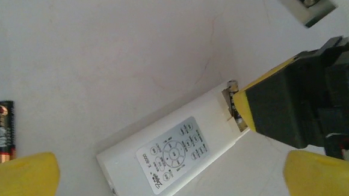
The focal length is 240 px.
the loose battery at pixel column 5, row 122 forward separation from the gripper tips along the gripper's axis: 5 centimeters
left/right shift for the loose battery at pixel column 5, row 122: 10 centimeters to the left
